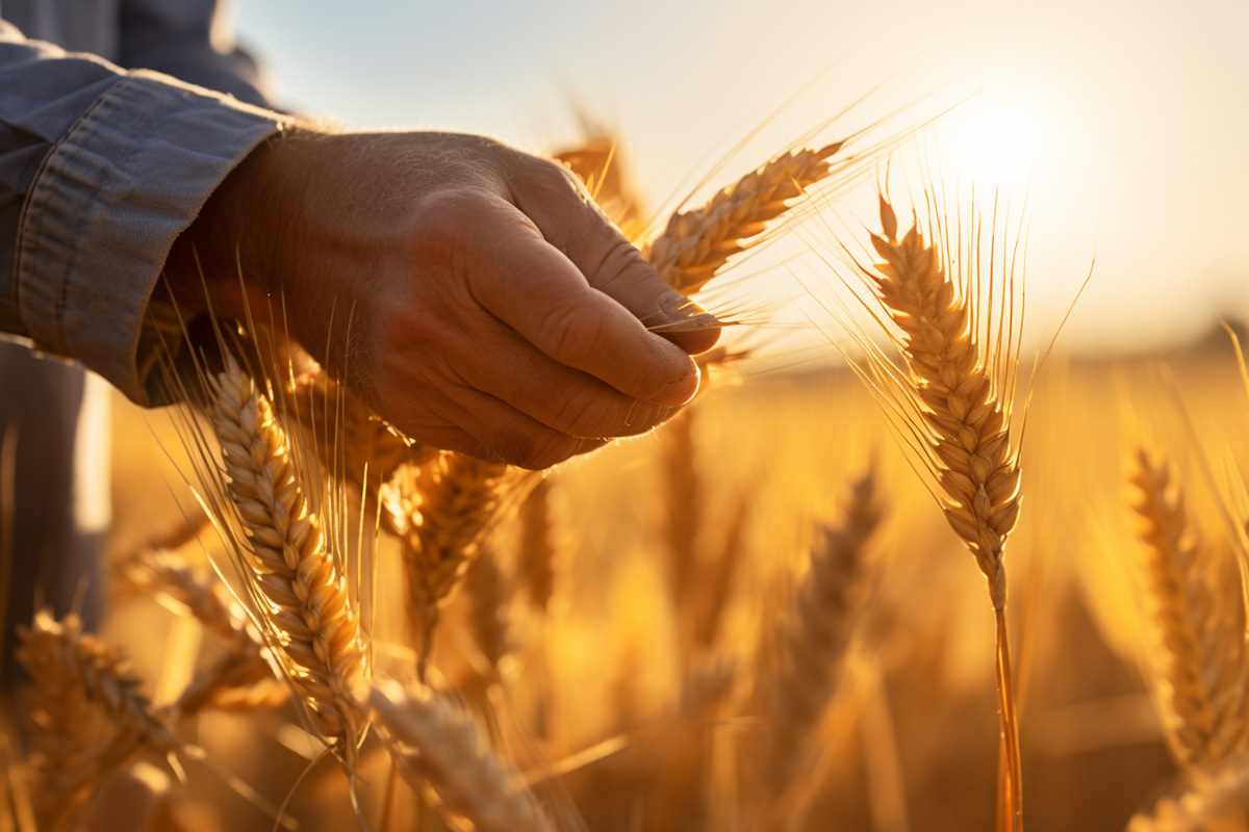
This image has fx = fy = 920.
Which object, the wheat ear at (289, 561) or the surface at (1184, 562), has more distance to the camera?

surface at (1184, 562)

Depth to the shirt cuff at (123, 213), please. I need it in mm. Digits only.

278

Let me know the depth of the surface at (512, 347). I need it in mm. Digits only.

256

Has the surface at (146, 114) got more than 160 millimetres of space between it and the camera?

Yes

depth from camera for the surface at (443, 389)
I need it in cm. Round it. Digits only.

27

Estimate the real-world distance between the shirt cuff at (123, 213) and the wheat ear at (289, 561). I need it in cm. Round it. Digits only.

12

